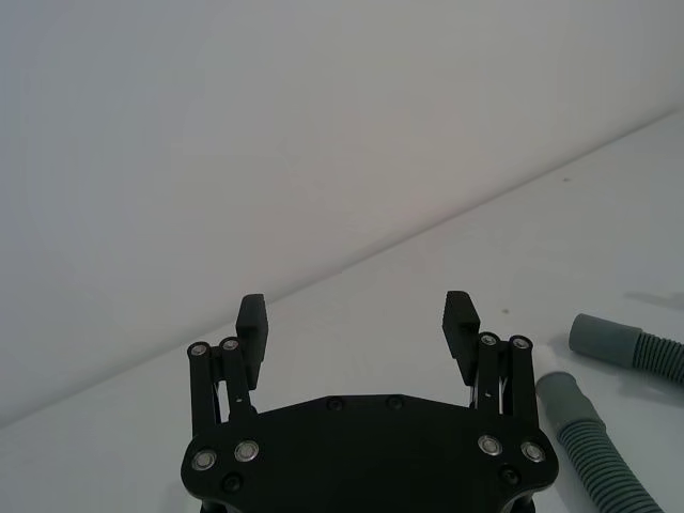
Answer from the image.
The distance from the camera to point (179, 184) is 0.32 meters.
The distance between the camera and point (517, 454) comes out to 0.08 meters.
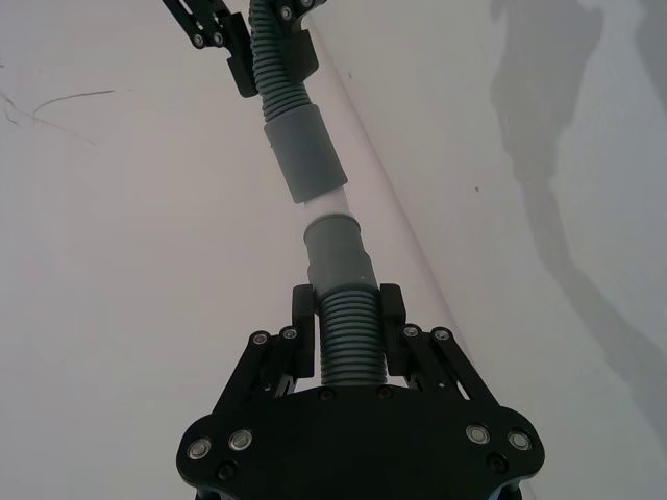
The distance from the camera to point (364, 327) is 0.13 meters.
The distance between the camera and point (273, 108) comes out to 0.17 meters.
